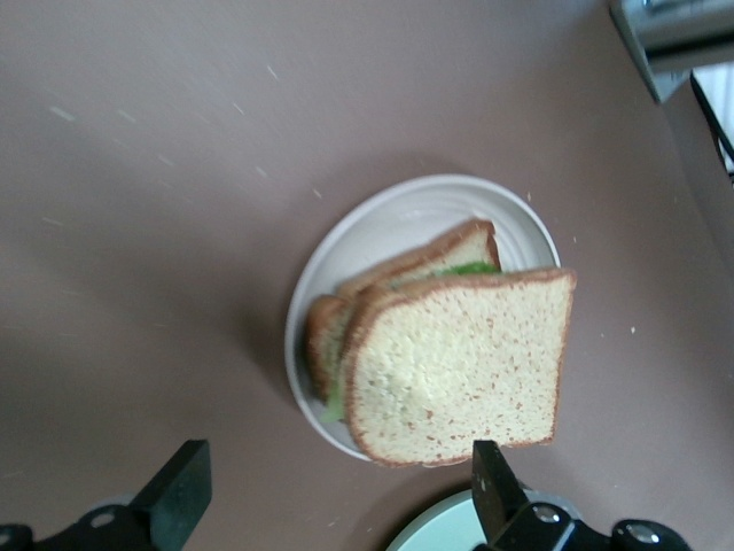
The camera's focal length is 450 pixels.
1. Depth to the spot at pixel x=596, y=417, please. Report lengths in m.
0.41 m
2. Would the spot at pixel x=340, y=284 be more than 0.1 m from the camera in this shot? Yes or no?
yes
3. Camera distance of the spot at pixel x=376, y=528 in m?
0.35 m
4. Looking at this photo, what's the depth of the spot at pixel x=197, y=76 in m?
0.22 m
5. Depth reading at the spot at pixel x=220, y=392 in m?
0.27 m
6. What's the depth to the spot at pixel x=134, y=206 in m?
0.23 m
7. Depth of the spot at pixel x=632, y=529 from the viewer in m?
0.10 m
